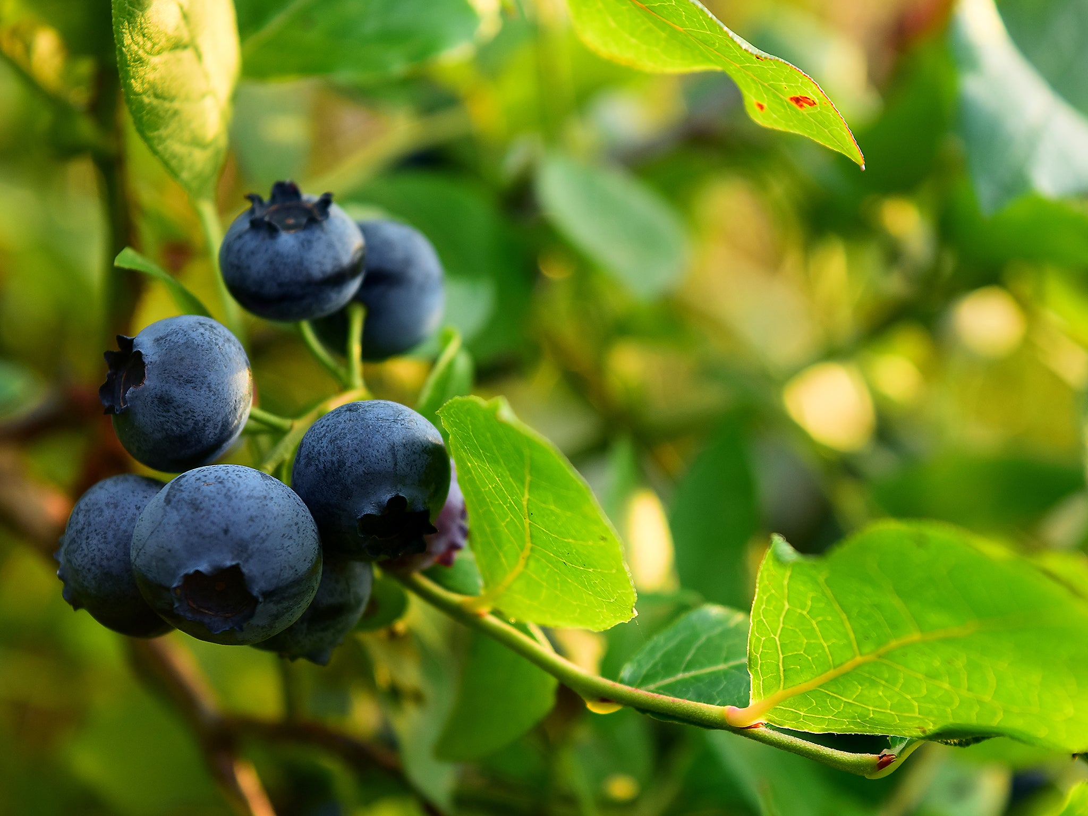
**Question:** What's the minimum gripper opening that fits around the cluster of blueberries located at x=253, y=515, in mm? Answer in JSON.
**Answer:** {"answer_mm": 32}

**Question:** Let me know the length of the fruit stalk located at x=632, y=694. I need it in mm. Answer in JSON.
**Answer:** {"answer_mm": 44}

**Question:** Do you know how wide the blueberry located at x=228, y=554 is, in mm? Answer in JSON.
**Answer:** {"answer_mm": 14}

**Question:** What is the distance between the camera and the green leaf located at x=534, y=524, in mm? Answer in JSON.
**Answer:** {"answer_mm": 101}

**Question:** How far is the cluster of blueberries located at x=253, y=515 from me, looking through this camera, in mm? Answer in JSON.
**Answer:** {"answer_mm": 95}

